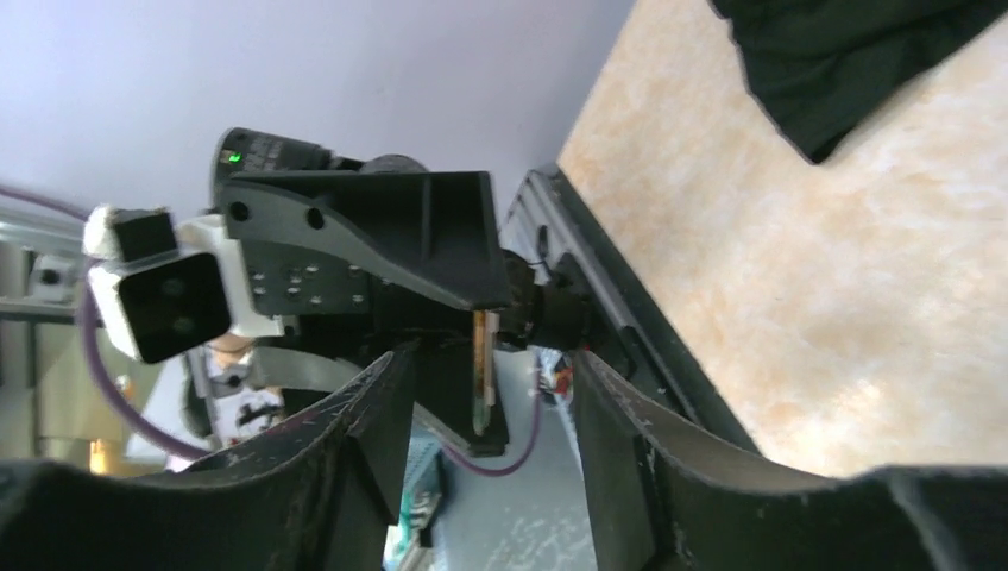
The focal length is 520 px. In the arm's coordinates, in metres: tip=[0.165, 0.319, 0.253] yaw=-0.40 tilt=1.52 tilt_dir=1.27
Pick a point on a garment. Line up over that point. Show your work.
Garment: pixel (835, 52)
Where the gripper would land: (946, 461)
Offset right in the image ≈ 0.056 m, after correcting for the viewing angle (in raw pixels, the point is left of the landing spot)
Offset up in the image ≈ 0.238 m
Image right, in the arm's axes = (cos(yaw), sin(yaw)) = (cos(-0.40), sin(-0.40)) = (0.921, -0.389)
Image up, in the arm's axes = (-sin(yaw), cos(yaw)) = (0.389, 0.921)
Move = offset right × image right + offset up × image up = 0.056 × (0.921, -0.389) + 0.238 × (0.389, 0.921) = (0.144, 0.197) m
Target = tip + move = (0.165, 0.319) + (0.144, 0.197) = (0.309, 0.516) m
Distance to move = √(0.144² + 0.197²) = 0.244 m
Lined up to begin with (within 0.02 m)? 0.244 ≥ 0.02, so no
